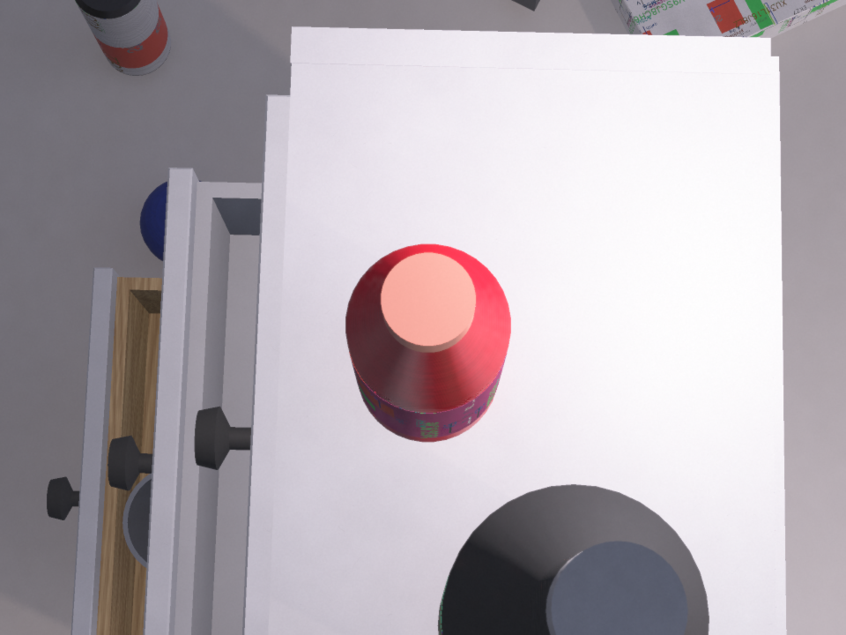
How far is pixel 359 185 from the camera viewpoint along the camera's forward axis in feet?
2.34

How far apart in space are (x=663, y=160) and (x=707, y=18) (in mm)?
651

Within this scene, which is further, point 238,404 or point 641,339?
point 238,404

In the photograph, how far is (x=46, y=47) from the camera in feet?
4.49

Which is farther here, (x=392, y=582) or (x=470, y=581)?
(x=392, y=582)

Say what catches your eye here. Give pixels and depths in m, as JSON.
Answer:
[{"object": "bottle", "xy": [427, 340], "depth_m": 0.551}]

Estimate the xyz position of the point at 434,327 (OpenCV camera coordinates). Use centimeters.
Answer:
(0.3, 0.3, 55.2)

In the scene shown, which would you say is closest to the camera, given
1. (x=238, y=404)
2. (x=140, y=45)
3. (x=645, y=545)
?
(x=645, y=545)

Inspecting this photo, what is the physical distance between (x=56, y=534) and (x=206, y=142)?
319mm

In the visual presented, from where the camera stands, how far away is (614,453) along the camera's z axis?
2.273ft

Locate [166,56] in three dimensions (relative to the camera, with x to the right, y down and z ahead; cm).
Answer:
(-19.9, -20.2, 135.7)

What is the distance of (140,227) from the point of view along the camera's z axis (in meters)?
1.30

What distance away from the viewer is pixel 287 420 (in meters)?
0.70

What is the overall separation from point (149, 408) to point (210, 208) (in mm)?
334

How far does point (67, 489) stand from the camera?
1110 mm

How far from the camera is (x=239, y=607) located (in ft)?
3.00

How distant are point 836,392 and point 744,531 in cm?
65.7

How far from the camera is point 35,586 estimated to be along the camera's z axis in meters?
1.29
